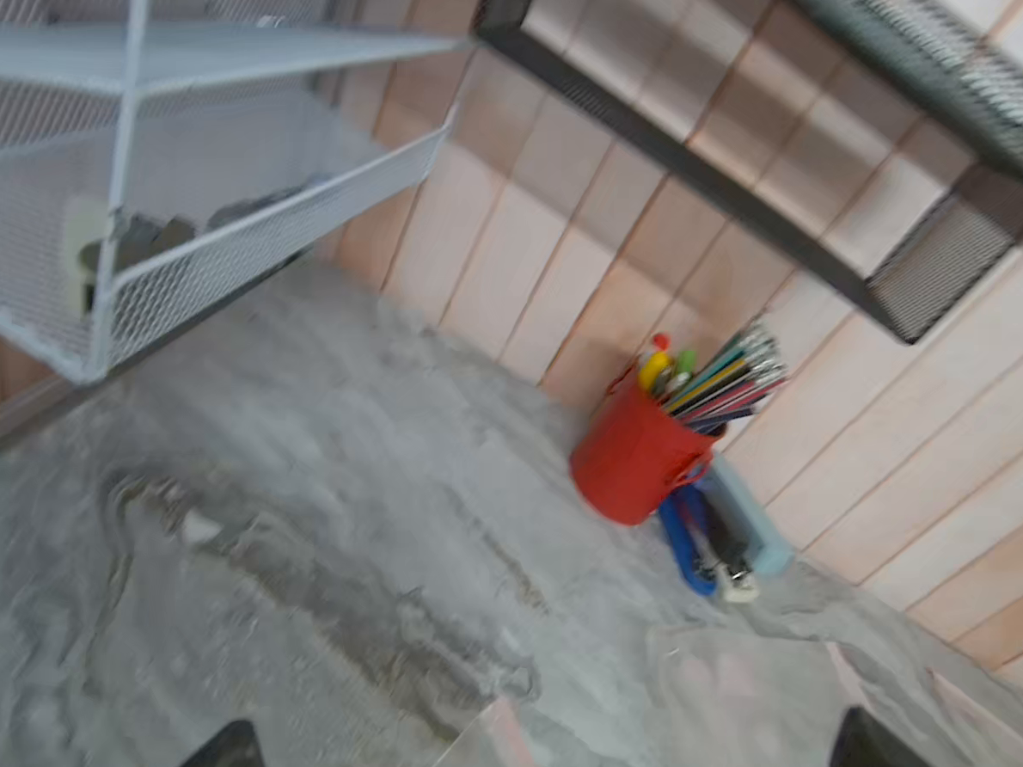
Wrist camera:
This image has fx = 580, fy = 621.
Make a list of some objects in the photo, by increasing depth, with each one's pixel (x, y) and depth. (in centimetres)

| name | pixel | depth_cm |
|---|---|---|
| small white object | [197, 529] | 32.2 |
| red pencil cup | [634, 454] | 45.2 |
| light blue plastic object | [767, 553] | 47.2 |
| small white object | [742, 589] | 48.9 |

